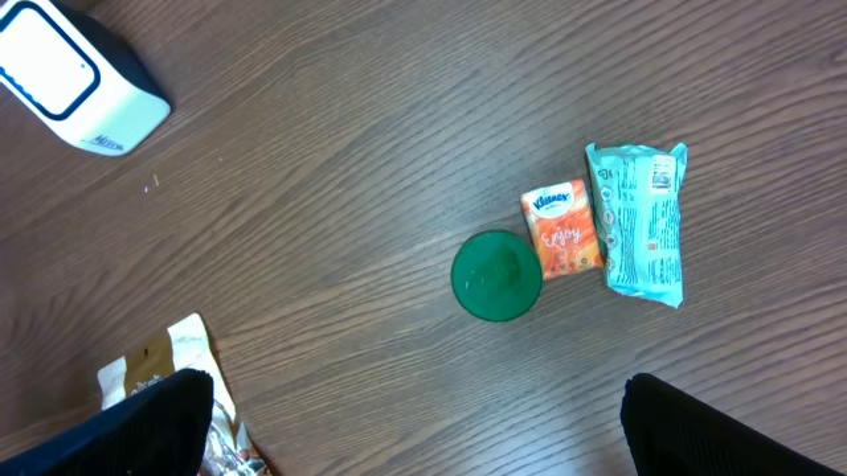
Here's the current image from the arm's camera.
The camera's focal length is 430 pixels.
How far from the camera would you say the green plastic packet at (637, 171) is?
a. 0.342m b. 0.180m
a
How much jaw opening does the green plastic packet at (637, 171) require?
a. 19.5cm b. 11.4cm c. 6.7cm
c
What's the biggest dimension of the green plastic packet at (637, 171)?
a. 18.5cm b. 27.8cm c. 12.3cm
c
